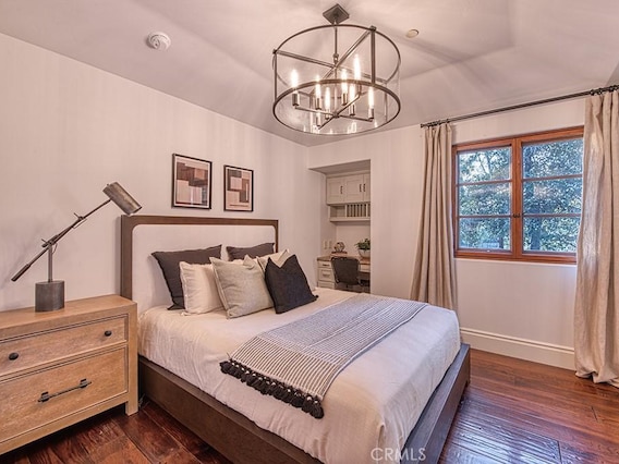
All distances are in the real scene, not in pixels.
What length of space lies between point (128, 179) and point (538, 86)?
3.68 meters

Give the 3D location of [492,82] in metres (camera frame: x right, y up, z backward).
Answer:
(1.64, 1.34, -2.55)

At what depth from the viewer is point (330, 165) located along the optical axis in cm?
417

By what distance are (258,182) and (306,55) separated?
5.65 feet

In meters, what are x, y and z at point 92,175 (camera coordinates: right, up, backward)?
(-1.68, 0.44, -2.35)

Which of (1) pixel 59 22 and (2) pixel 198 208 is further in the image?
(2) pixel 198 208

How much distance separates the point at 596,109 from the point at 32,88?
4.35 m

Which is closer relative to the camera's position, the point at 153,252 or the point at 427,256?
the point at 153,252

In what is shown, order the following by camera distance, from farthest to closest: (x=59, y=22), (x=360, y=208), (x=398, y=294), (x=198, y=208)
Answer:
1. (x=360, y=208)
2. (x=398, y=294)
3. (x=198, y=208)
4. (x=59, y=22)

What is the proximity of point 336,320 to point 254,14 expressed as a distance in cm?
209

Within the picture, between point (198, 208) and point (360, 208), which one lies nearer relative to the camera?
point (198, 208)

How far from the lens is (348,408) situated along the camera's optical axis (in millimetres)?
1155

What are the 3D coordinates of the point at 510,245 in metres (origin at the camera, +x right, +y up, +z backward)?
(2.09, -0.14, -2.94)

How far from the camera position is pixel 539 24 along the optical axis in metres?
1.89

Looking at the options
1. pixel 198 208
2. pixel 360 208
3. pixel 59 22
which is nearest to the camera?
pixel 59 22

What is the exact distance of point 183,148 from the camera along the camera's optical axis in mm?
2907

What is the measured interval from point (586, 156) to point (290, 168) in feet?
10.3

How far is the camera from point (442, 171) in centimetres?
310

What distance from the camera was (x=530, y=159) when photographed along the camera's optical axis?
286 centimetres

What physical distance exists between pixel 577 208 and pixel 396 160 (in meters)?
1.84

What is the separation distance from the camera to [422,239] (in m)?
3.26

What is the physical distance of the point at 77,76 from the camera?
228 centimetres

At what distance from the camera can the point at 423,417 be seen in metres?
1.41
